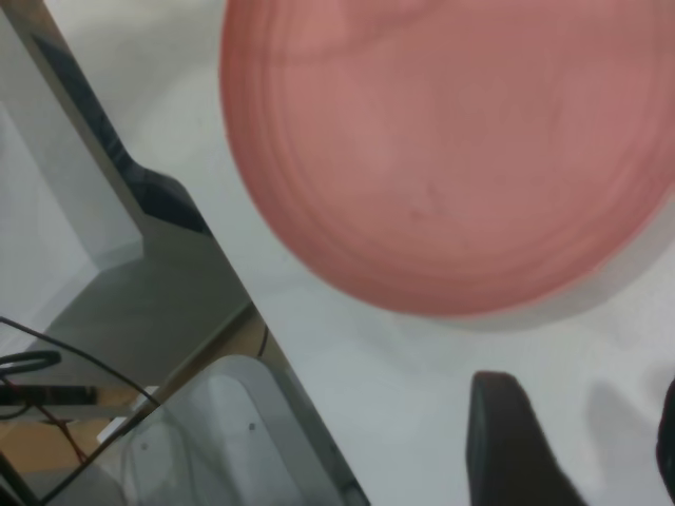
For the log: distance between the pink plate at pixel 454,148 and the spot at 627,273 (meters)? Tell me briefly. Approximately 0.111 m.
does the spot at 108,247 sit closer to the lens than the spot at 424,61 does
(Y/N) N.
Is the pink plate at pixel 454,148 in excess of 0.3 m from the lens? (Y/N) Y.
How far is the spot at 467,227 from where the picture was taken (meters)? Tell me briefly. The spot at 467,227 sits about 0.346 m away.
Of the spot at 343,448 and the spot at 27,252, which has the smaller depth? Tell me briefly. The spot at 343,448.
Compared with the spot at 627,273, is the spot at 59,42 closer to the camera? (Y/N) N.
